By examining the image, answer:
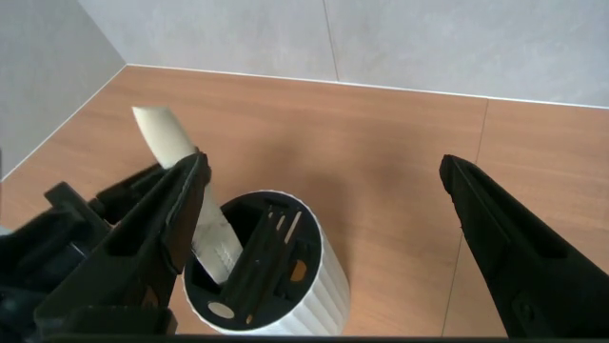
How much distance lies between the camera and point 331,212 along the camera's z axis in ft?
1.83

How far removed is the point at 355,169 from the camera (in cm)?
60.6

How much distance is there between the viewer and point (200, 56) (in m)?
0.92

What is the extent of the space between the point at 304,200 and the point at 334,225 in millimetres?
79

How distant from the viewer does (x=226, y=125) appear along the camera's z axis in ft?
2.58

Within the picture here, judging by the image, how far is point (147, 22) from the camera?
0.88 metres

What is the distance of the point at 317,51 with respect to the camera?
0.72m

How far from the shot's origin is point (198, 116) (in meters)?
0.84

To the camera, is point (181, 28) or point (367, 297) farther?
point (181, 28)

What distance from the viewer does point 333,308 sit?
0.35 m

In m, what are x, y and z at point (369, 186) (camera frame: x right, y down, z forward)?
(0.124, 0.029, 0.573)

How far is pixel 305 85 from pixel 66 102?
74.8cm

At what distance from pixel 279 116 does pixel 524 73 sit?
506 millimetres

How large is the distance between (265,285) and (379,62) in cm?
55.1

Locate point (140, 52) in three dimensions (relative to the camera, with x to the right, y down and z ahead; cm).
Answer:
(-53.8, -39.1, 102.6)

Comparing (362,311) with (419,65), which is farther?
(419,65)

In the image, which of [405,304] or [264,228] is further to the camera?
[405,304]

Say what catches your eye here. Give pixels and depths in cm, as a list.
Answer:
- holder [284,295]: 28.0 cm
